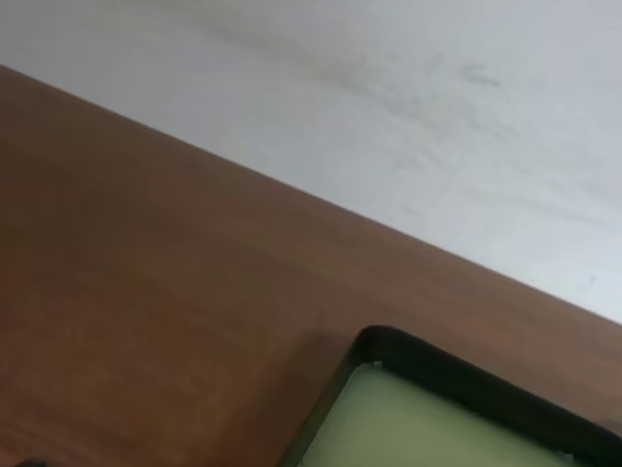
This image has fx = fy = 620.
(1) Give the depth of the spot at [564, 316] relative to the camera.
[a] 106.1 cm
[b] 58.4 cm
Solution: b
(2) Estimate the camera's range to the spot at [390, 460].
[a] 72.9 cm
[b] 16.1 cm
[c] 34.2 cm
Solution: c
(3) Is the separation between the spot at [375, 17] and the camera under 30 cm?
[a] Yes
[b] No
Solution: b
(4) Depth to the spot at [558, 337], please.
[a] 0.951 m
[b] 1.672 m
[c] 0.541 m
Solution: c
